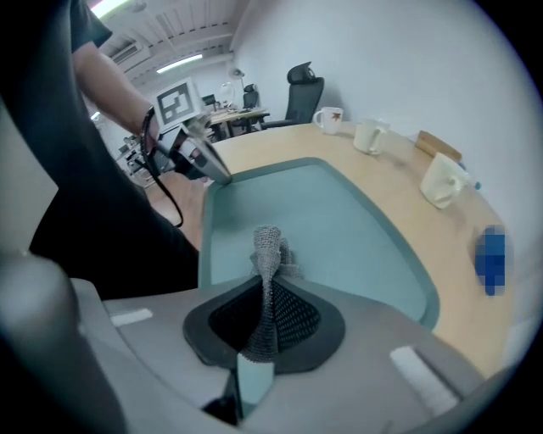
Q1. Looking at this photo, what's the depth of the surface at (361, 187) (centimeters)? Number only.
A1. 20.9

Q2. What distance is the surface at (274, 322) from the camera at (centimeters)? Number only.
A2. 8.9

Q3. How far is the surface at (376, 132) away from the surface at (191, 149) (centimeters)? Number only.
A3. 41.9

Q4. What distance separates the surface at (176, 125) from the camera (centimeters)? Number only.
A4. 13.9

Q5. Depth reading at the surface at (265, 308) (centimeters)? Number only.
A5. 9.2

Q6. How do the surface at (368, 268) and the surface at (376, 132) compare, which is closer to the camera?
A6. surface at (368, 268)

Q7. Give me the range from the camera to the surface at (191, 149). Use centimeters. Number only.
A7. 17.4

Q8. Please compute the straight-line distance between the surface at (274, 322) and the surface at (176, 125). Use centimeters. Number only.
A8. 26.7

